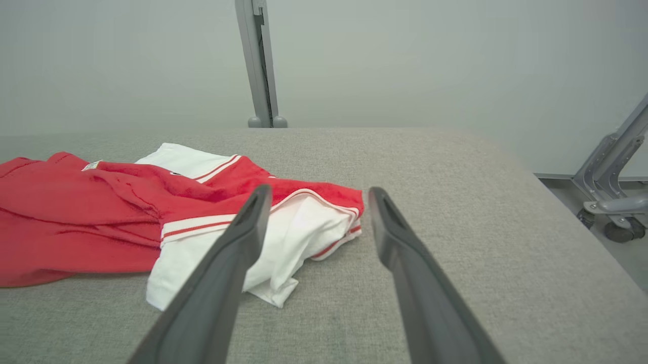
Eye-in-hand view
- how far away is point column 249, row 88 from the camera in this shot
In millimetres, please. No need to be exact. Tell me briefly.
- 640 mm, roughly.
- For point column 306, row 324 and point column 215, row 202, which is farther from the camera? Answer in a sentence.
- The more distant is point column 215, row 202.
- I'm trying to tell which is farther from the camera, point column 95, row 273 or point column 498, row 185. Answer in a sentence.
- Point column 498, row 185 is further.
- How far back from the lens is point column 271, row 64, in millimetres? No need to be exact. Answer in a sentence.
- It's 605 mm away.
